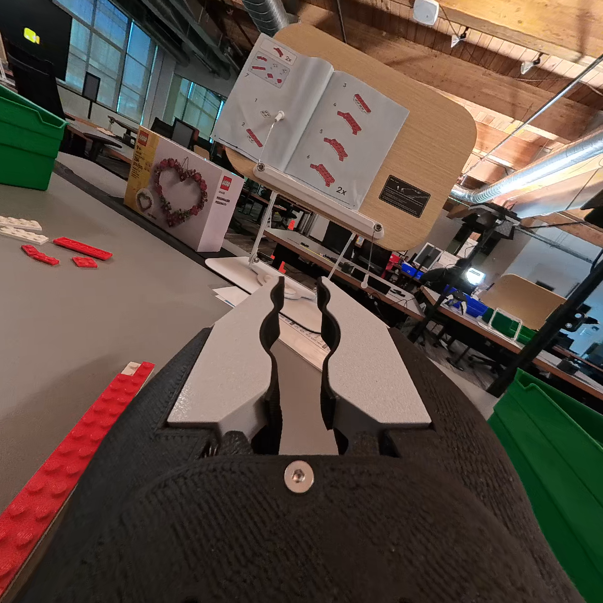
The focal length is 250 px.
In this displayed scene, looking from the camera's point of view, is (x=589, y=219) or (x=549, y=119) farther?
(x=549, y=119)

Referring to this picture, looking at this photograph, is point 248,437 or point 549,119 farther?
point 549,119

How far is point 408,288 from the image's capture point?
392.0 cm

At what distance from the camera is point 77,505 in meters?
0.050

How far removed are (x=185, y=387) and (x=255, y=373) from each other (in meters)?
0.020

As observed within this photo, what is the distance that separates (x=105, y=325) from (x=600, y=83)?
4.901 meters

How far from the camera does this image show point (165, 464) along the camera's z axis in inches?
2.20

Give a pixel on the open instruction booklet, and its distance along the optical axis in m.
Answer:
(310, 120), 0.373 m

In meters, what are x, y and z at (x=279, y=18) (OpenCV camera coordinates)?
(-0.270, -3.453, 3.089)

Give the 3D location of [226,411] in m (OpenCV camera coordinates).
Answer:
(-0.020, 0.029, 0.067)

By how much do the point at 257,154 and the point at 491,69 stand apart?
4.765 meters

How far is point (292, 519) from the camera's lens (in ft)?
0.146

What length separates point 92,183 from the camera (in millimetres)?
502

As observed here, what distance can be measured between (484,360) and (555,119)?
3329mm

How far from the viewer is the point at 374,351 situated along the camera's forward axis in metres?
0.085

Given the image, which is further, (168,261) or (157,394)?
(168,261)

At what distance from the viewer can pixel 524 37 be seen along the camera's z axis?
2322 mm

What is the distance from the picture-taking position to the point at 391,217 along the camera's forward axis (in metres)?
0.383
